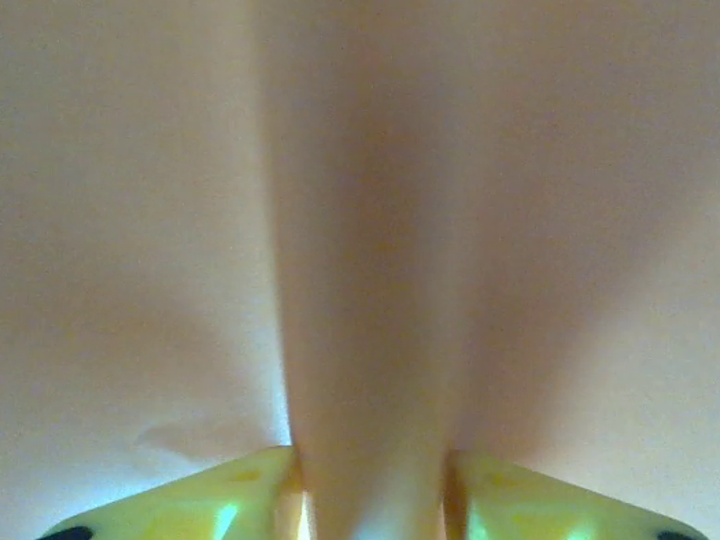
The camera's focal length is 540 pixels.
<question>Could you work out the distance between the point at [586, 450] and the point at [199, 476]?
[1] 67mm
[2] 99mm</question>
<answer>1</answer>
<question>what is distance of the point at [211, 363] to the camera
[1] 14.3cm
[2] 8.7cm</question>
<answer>2</answer>
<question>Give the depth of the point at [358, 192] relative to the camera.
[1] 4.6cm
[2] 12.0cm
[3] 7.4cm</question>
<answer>3</answer>
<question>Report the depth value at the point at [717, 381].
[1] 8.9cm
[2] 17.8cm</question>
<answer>1</answer>
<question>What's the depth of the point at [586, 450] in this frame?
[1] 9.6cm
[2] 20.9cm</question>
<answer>1</answer>
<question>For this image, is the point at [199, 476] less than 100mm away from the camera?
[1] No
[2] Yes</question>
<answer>2</answer>
